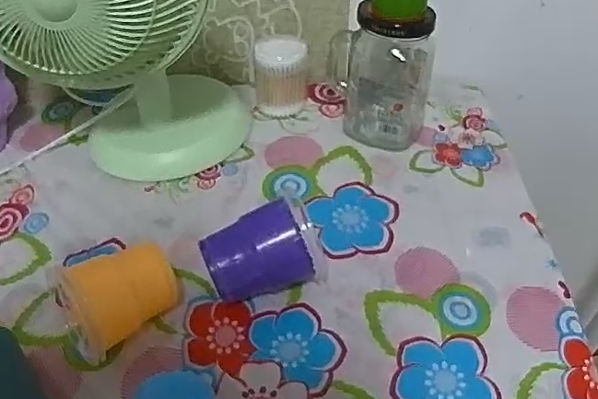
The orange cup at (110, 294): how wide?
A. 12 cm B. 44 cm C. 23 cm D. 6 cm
D. 6 cm
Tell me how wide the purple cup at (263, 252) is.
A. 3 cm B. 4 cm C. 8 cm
C. 8 cm
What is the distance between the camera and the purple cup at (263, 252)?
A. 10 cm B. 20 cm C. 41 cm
C. 41 cm
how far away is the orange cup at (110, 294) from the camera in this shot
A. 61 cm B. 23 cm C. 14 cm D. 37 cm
D. 37 cm
